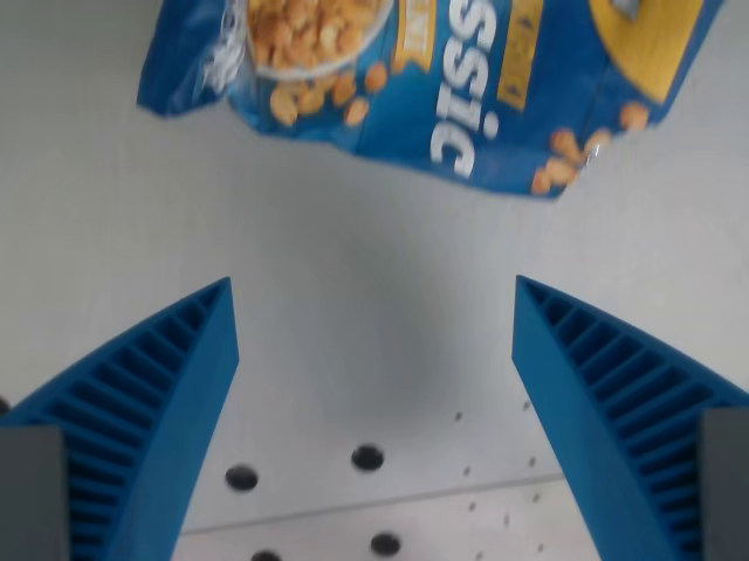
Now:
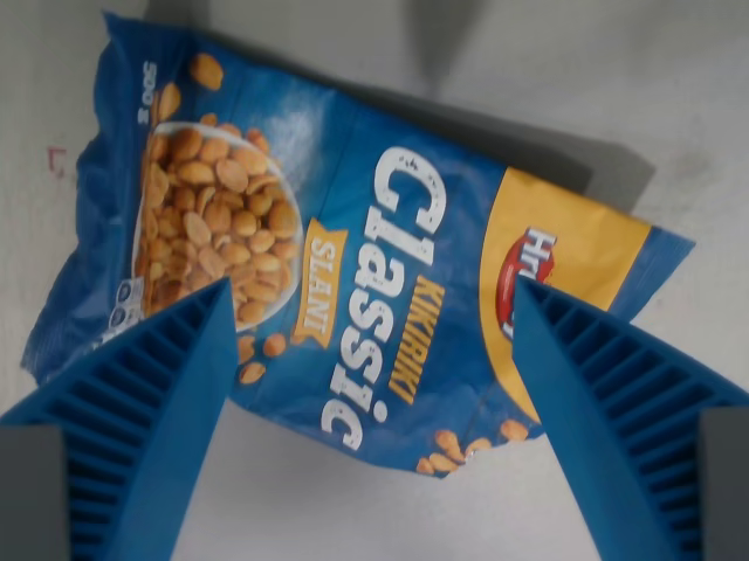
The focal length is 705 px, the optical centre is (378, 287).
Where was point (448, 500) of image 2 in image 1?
[562, 244]
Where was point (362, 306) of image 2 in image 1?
[462, 11]
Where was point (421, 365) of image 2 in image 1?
[530, 63]
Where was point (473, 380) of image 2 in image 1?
[587, 65]
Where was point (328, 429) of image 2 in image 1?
[438, 158]
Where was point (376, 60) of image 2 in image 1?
out of view
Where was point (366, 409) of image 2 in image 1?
[476, 126]
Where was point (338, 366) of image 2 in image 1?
[443, 86]
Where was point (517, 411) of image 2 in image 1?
[636, 92]
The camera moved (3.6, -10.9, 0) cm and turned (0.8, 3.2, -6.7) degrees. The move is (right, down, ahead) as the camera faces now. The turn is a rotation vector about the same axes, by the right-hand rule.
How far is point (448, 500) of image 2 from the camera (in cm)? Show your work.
Same point in image 1: (562, 244)
Lens distortion: small
With the camera's turn undone = (562, 244) rotated by (-0.8, -3.2, 6.7) degrees = (524, 274)
Parallax in y = 274 - 500 = -226 px
Pixels from centre = 274 - 287 = -13 px
Depth = (focal length * move down - pixels from centre * move ahead) / parallax = (705 * (-10.9) - (-13) * 0) / (-226) = (-7684.5 - 0) / (-226) = -7684.5 / (-226) = 34.0 cm
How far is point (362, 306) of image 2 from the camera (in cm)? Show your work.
Same point in image 1: (462, 11)
Lens distortion: small
With the camera's turn undone = (462, 11) rotated by (-0.8, -3.2, 6.7) degrees = (453, 33)
Parallax in y = 33 - 306 = -273 px
Pixels from centre = 33 - 287 = -254 px
Depth = (focal length * move down - pixels from centre * move ahead) / parallax = (705 * (-10.9) - (-254) * 0) / (-273) = (-7684.5 - 0) / (-273) = -7684.5 / (-273) = 28.1 cm
